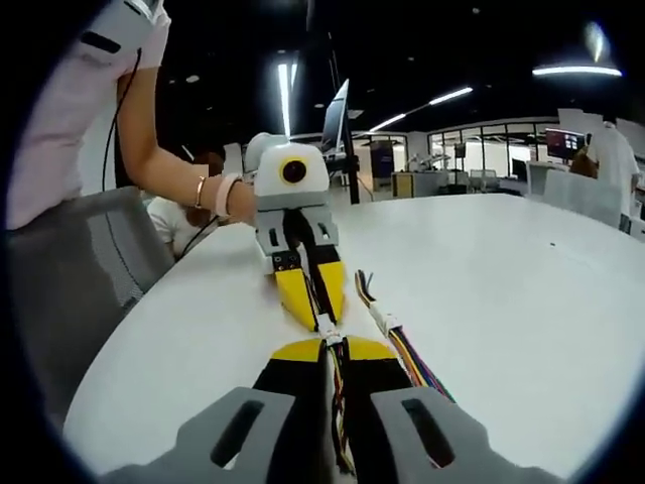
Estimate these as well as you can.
> What's the extra depth of point 219,199 beyond point 279,193? Reply in plain English.
Behind point 279,193, at a greater camera distance, sits point 219,199, by 5.1 cm.
> Which is the more faraway one, point 408,177 or point 457,206? Reply in plain English.
Of the pair point 408,177 and point 457,206, the one farther out is point 408,177.
> How distant is point 457,206 from point 219,199? Reply in plain English.
distance from point 219,199 to point 457,206 is roughly 56.4 cm
> What's the distance to point 398,129 from the camera position? Reply in plain English.
Relative to the camera, point 398,129 sits at a depth of 500.3 cm.
> Tell me the distance from the viewpoint to point 379,146. Reply in plain English.
Point 379,146 lies at roughly 500.1 cm from the camera.
> Point 316,350: less than 14 cm from camera?
yes
